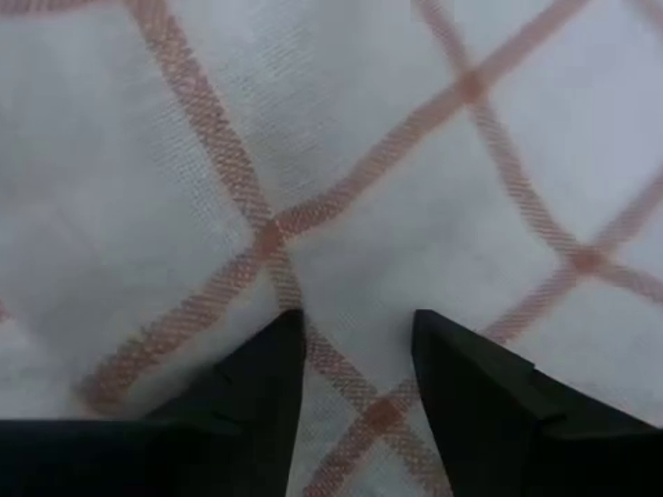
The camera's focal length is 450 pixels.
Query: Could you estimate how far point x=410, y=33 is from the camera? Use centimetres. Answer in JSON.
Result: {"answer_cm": 10.6}
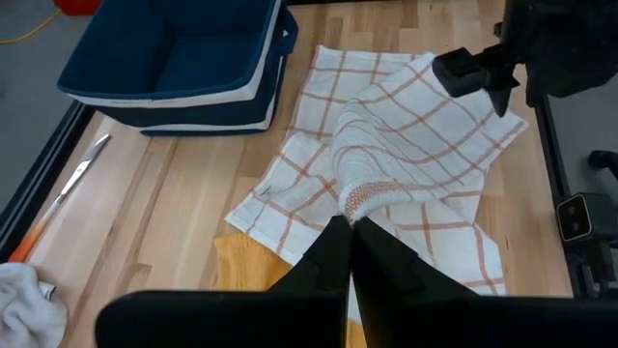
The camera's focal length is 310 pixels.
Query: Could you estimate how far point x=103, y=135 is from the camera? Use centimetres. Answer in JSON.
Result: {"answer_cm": 55.1}
